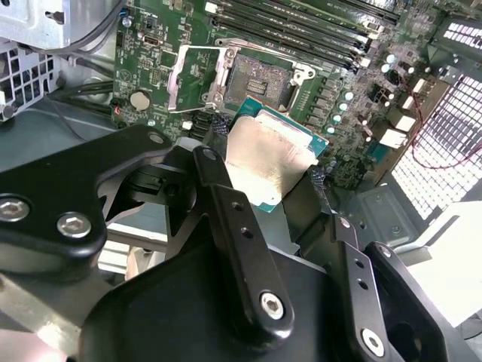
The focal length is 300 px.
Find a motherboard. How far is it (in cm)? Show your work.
Position in the image: (335, 64)
Opposite edges: (114, 94), (426, 94)
Size in the image = 426 − 114 = 312 px
Actual size ≈ 31.8 cm
Depth = focal length × actual size ÷ size in the image = 300 × 31.8 ÷ 312 = 30.6 cm
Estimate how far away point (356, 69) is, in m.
0.282
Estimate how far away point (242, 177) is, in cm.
14.7
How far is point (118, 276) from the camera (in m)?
0.488
